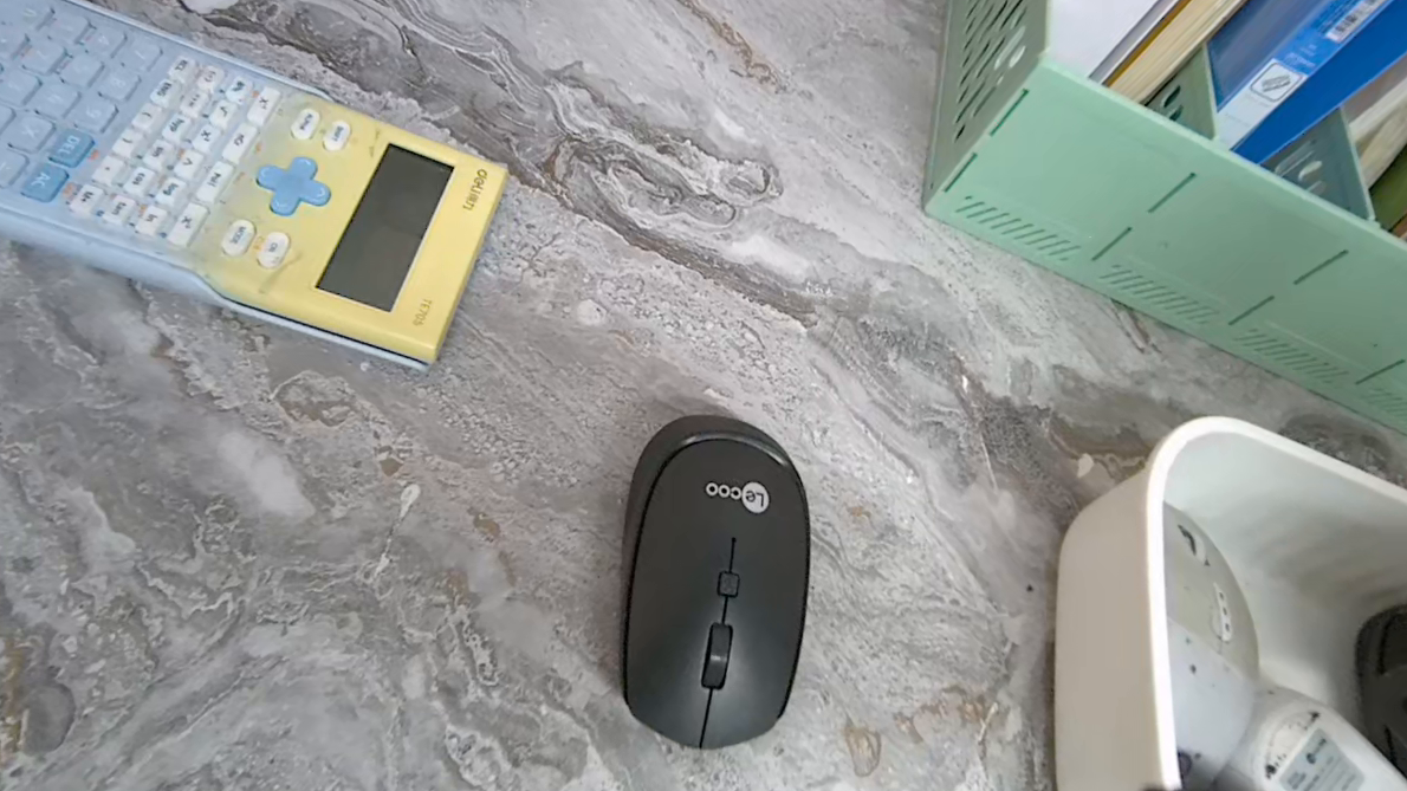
Query: Does the black mouse measure wider than 0.03 metres across?
[a] No
[b] Yes
Result: b
Query: What is the depth value of the black mouse?
[a] 0.242 metres
[b] 0.128 metres
Result: a
Query: depth check: the calculator vs the white storage box, which is farther
[a] the calculator
[b] the white storage box
Result: b
